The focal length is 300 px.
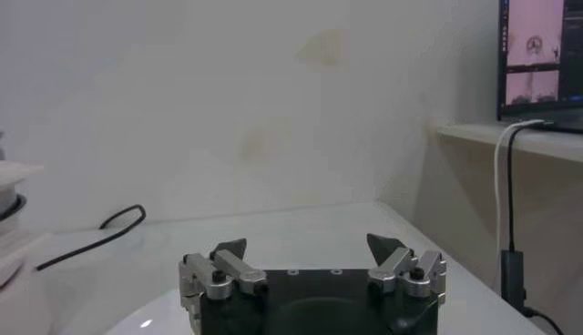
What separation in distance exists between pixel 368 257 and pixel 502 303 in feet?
0.551

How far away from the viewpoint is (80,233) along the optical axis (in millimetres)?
586

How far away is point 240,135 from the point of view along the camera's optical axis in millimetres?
594

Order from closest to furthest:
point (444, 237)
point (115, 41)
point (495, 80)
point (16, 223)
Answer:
1. point (16, 223)
2. point (115, 41)
3. point (495, 80)
4. point (444, 237)

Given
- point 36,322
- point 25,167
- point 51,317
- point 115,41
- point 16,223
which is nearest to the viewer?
point 25,167

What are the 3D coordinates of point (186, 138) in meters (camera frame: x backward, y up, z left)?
(-0.582, 0.066, 0.209)

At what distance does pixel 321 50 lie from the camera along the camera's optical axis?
575 mm

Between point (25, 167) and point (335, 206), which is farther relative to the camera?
point (335, 206)

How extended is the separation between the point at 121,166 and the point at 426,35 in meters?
0.655

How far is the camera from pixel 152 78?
1.798 ft

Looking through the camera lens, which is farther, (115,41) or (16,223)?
(115,41)

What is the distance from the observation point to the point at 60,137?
55.5cm

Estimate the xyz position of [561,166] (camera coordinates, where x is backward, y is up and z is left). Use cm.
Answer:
(-68.7, 1.5, -61.8)

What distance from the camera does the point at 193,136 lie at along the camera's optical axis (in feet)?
1.911

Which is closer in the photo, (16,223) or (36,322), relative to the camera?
(16,223)

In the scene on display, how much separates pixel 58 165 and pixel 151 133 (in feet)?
0.610

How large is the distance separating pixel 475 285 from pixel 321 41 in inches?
18.57

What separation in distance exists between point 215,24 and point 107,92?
233 millimetres

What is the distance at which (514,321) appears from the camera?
305 millimetres

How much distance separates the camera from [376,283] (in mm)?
146

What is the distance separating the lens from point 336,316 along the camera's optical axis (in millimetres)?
127

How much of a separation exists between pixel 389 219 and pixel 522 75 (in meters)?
0.367

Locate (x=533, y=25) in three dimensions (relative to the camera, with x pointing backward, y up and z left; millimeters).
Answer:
(-544, 269, -438)
